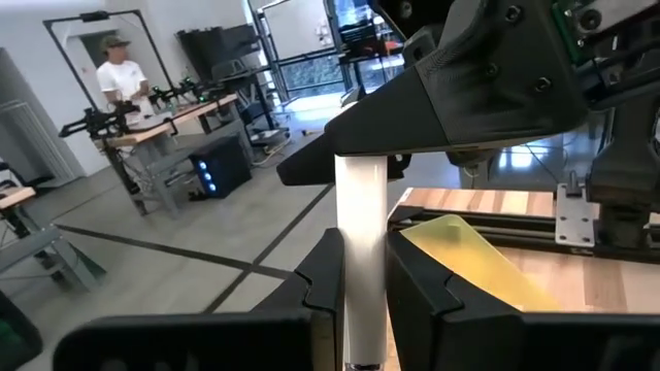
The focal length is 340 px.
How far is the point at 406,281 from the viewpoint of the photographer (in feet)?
0.252

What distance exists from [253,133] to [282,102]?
3.532 feet

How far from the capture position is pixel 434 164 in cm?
287.1

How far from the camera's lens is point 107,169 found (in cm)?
557.7

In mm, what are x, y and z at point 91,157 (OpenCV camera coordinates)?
(-3901, -511, 5330)

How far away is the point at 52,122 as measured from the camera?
4791 millimetres

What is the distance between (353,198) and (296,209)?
2.682m

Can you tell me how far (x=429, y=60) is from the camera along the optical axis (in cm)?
10.7

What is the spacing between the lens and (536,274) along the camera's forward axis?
1.666 ft

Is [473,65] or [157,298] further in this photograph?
[157,298]

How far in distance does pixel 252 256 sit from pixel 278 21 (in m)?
3.946

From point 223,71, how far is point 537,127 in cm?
455.0

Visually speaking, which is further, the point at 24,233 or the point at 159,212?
the point at 159,212

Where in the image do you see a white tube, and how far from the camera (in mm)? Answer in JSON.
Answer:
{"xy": [362, 247], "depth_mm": 106}

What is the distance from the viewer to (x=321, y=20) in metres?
4.706

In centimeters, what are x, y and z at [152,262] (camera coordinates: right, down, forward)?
(-142.0, 57.6, 260.1)

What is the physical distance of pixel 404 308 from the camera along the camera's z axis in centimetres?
8.0
